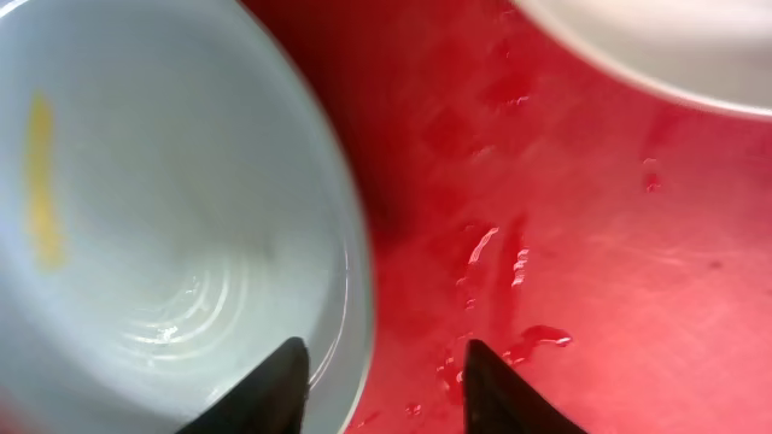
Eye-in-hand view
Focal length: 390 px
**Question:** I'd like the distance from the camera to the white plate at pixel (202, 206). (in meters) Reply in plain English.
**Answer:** The depth is 0.129 m.

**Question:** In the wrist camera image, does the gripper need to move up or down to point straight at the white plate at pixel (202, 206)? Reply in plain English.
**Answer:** It has to go up to point at the white plate at pixel (202, 206).

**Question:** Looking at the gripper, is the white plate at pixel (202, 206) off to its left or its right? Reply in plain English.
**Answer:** The answer is left.

